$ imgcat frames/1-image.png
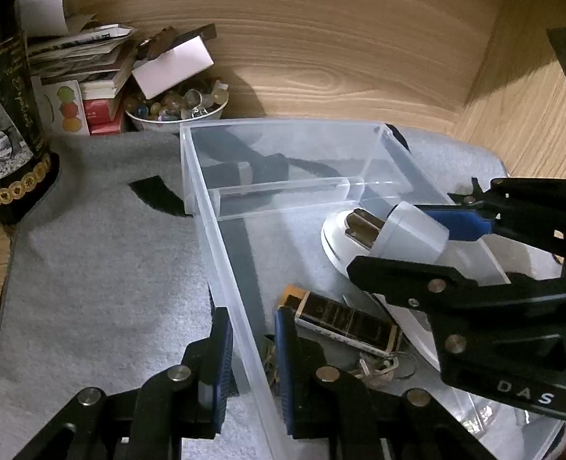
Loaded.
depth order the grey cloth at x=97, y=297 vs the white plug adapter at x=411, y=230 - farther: The grey cloth
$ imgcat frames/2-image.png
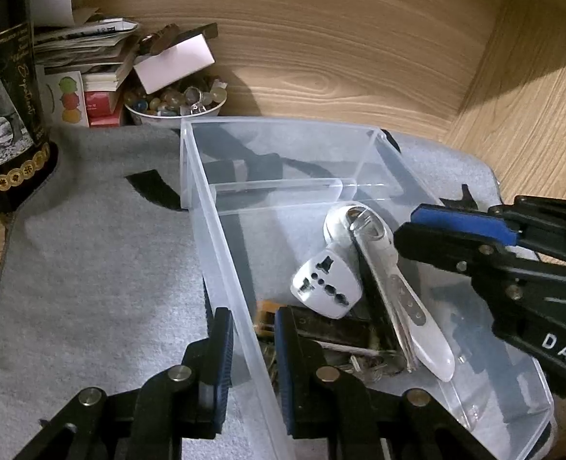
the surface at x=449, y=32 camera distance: 0.321m
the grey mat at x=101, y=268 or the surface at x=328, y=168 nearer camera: The grey mat at x=101, y=268
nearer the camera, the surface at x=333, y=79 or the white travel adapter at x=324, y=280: The white travel adapter at x=324, y=280
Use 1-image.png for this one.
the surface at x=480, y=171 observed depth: 0.359m
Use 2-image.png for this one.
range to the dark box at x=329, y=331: 0.163m
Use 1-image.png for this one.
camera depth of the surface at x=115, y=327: 0.150m
